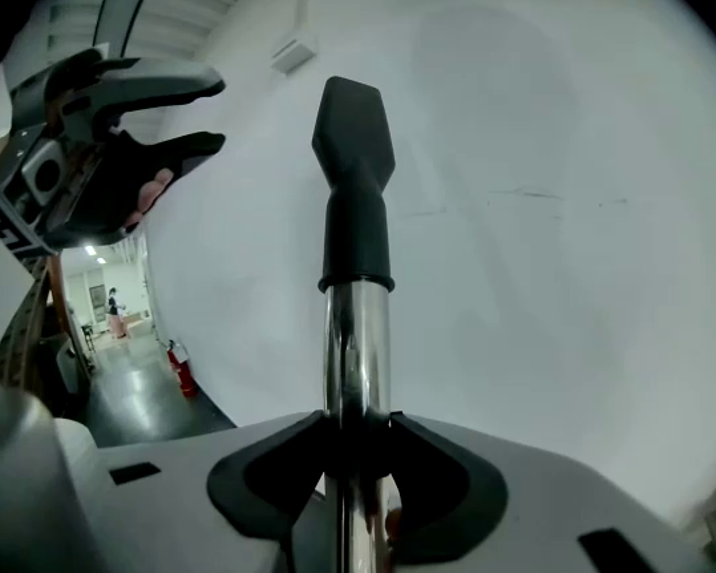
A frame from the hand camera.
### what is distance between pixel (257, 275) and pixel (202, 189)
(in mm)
465

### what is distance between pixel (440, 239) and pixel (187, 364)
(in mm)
1642

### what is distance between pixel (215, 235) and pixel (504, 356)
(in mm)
741

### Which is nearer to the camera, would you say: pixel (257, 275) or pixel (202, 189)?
pixel (257, 275)

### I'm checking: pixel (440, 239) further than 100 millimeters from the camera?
yes

